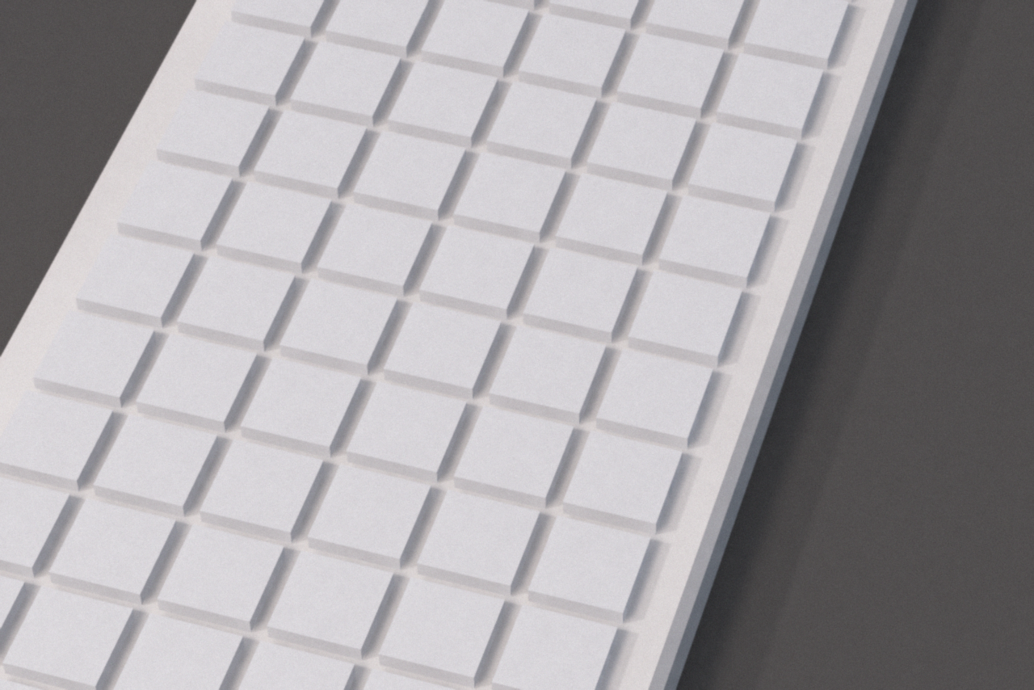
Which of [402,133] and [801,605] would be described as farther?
[402,133]

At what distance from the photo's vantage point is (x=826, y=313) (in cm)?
61.3

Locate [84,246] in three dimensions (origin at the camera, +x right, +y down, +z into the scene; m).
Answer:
(-0.077, -0.018, 0.608)

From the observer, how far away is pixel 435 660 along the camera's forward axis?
1.783 ft

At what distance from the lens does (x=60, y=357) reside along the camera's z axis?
0.59 m

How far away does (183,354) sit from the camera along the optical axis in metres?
0.59

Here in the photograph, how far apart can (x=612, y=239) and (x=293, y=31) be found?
8.2 centimetres

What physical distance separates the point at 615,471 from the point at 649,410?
0.01m

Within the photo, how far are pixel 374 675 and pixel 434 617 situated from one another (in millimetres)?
15

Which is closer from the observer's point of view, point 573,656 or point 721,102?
point 573,656

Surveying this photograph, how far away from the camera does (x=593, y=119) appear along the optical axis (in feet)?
2.06

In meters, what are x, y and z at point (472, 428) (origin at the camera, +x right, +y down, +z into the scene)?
(-0.007, 0.014, 0.579)

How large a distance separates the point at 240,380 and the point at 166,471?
2.3 cm

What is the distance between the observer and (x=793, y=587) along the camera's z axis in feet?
1.88

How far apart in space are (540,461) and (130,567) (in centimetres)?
7.0

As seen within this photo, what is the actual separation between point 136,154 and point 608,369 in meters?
0.10

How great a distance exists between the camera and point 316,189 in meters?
0.61

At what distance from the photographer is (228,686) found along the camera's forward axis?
0.55m

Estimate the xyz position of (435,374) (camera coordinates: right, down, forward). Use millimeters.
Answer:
(-14, 5, 583)

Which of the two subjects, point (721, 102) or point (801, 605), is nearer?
point (801, 605)

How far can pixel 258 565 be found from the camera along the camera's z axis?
557 millimetres
